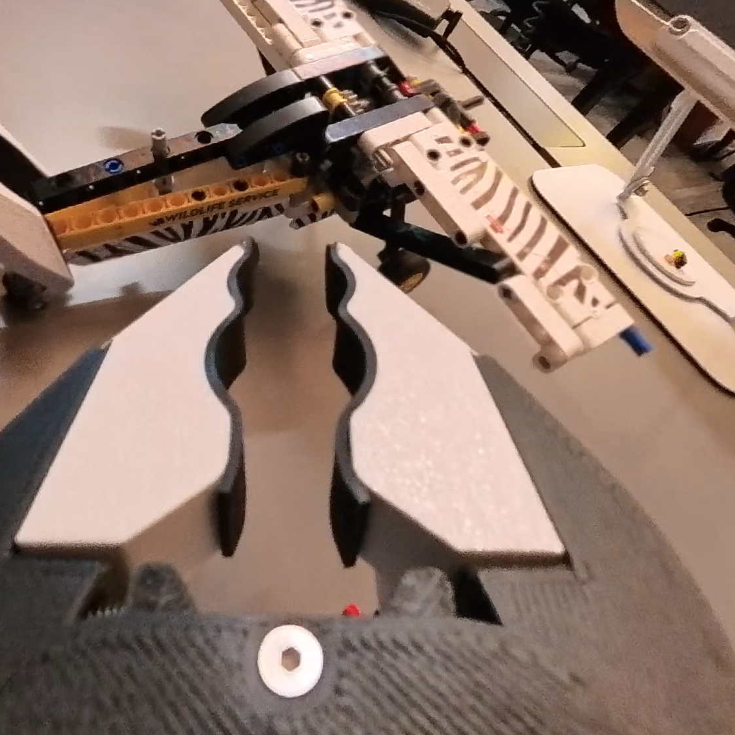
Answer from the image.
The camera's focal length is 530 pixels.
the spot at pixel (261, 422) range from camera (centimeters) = 20.8
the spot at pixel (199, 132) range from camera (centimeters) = 16.6
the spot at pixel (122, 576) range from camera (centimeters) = 6.4
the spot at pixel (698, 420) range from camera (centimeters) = 37.8
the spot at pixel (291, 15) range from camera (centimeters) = 19.5
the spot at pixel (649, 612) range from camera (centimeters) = 6.7
